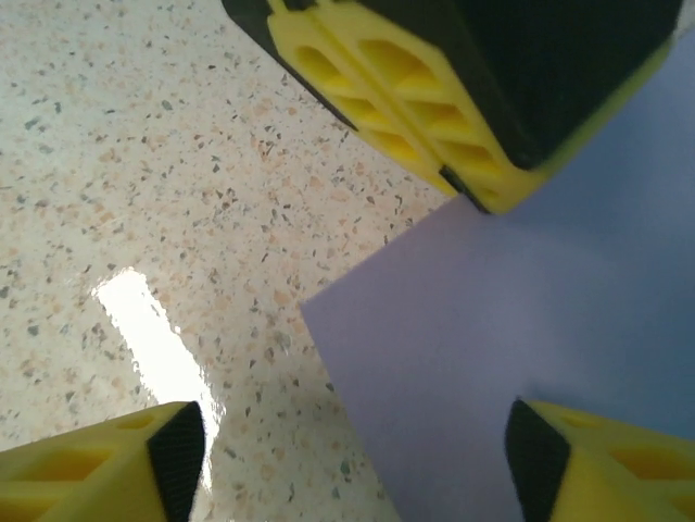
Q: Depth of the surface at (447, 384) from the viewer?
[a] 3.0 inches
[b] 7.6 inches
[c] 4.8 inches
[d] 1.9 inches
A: c
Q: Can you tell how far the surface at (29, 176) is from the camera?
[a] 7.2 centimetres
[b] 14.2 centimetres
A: b
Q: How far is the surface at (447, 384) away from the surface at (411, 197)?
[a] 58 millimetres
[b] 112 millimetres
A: a
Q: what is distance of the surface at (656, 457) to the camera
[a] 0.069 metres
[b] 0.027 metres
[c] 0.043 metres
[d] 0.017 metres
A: a
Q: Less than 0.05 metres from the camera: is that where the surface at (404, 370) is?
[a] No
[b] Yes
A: a
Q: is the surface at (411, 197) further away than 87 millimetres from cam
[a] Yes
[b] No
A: a
